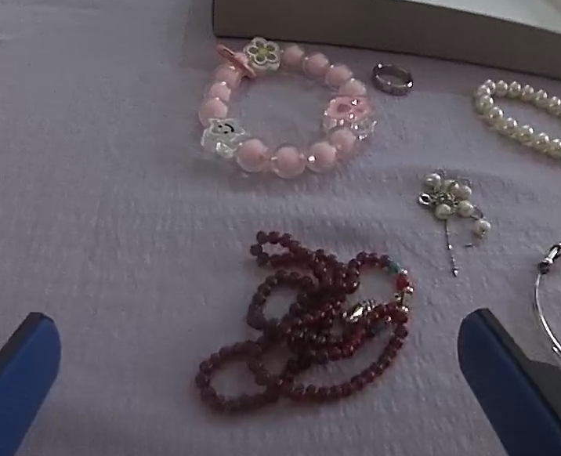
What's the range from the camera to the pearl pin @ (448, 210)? 17.9 cm
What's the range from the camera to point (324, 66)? 22.4 cm
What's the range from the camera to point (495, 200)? 19.2 cm
